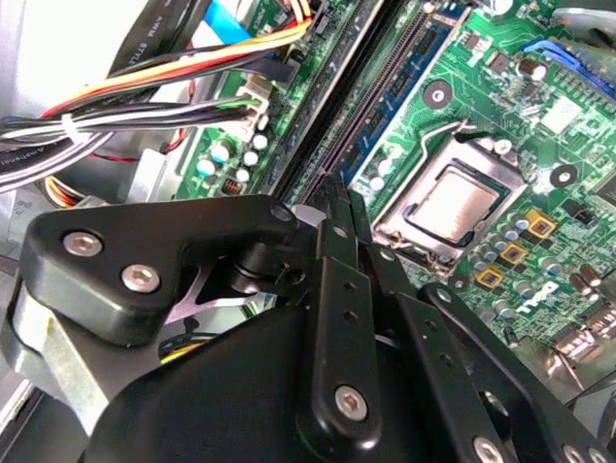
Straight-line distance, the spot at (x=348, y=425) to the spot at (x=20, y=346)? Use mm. 68
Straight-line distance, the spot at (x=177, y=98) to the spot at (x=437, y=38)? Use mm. 113
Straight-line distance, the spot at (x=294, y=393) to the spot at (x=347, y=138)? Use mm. 130
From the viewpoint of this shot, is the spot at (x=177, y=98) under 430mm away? yep
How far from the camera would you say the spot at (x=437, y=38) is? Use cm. 16
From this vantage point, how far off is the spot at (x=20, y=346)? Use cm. 8
